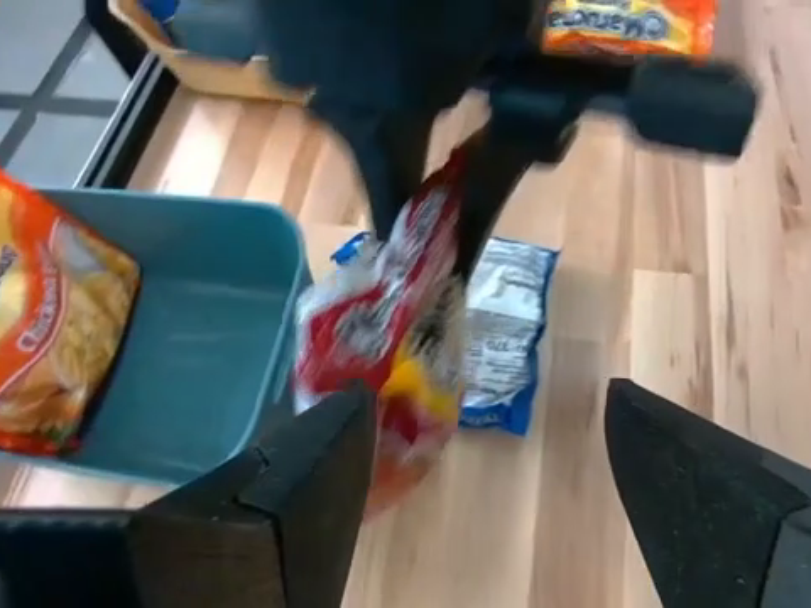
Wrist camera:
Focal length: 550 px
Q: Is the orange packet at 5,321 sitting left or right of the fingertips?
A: Left.
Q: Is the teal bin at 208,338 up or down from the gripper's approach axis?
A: Down.
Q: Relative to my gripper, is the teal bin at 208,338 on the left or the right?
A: Left.
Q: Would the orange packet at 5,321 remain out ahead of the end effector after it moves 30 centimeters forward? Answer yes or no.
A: No.
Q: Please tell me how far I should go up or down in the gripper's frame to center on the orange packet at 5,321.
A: 4.6 centimeters down.
